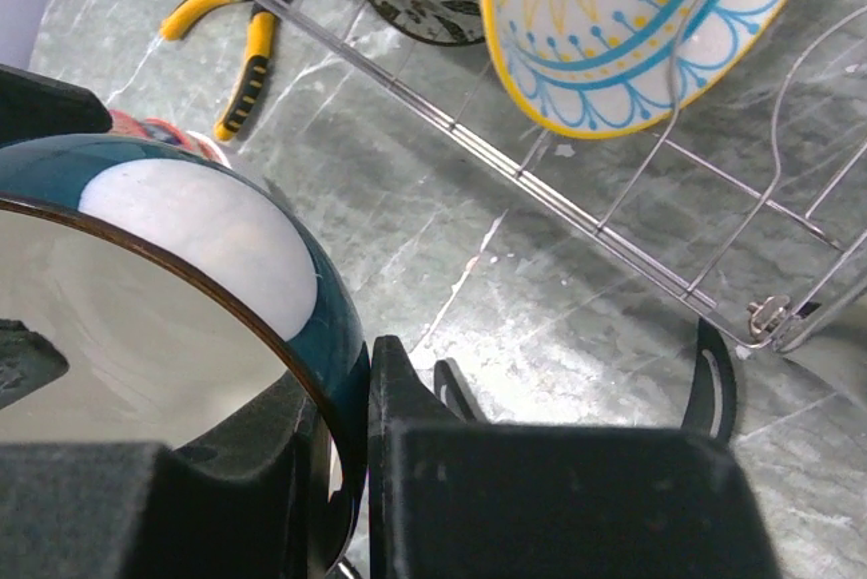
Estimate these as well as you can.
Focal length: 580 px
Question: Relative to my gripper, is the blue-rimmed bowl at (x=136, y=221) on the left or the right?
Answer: For the blue-rimmed bowl at (x=136, y=221), it's left.

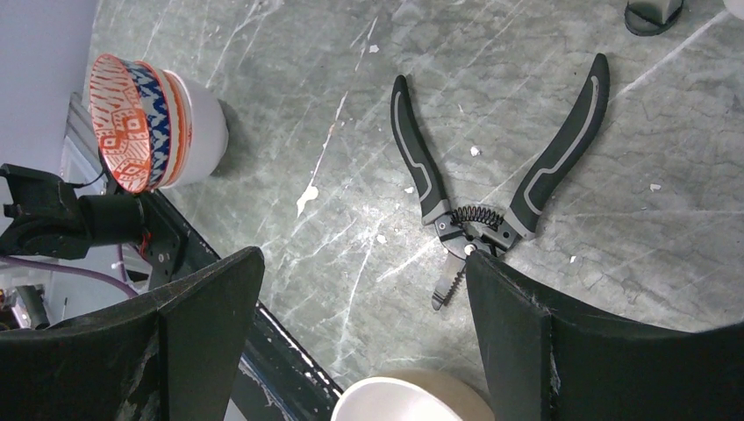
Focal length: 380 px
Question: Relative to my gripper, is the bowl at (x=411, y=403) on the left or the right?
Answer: For the bowl at (x=411, y=403), it's right.

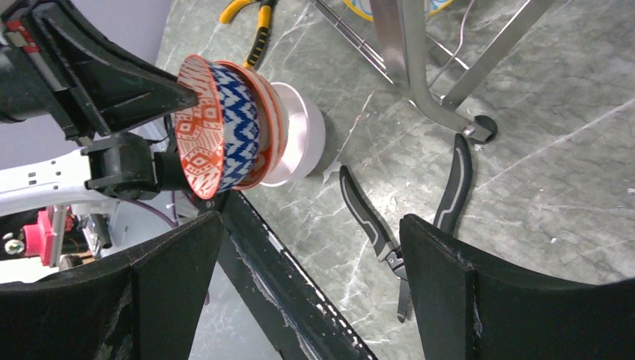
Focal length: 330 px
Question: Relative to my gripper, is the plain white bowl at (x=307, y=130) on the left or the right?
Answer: For the plain white bowl at (x=307, y=130), it's left.

